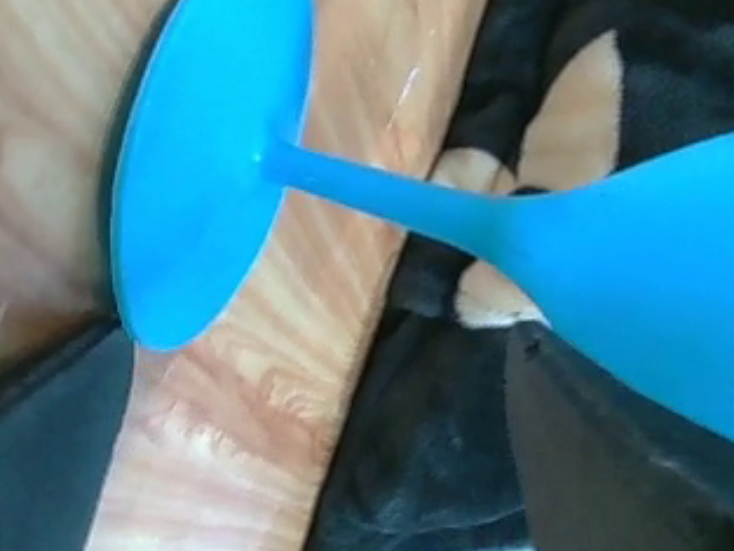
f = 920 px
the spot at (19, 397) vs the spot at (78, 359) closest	The spot at (19, 397)
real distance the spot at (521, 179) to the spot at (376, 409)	11.1 centimetres
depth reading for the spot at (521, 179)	34.5 centimetres
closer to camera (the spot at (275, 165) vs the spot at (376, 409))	The spot at (275, 165)
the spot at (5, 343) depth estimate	12.2 centimetres
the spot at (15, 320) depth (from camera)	12.2 centimetres
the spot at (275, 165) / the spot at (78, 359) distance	5.5 centimetres
